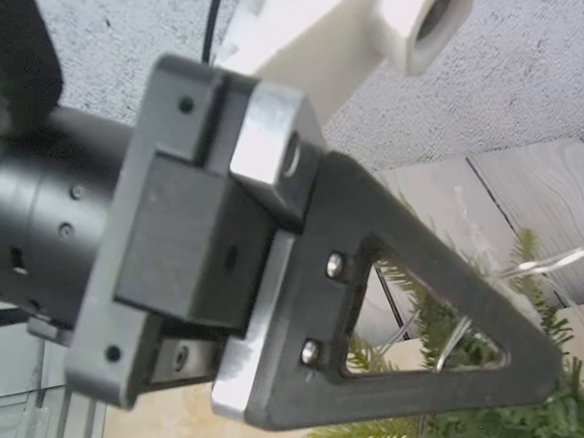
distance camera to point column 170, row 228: 0.098 m
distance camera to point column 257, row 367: 0.108 m
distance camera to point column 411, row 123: 0.433 m
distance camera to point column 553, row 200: 0.479 m
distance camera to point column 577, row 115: 0.437 m
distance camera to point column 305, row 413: 0.107 m
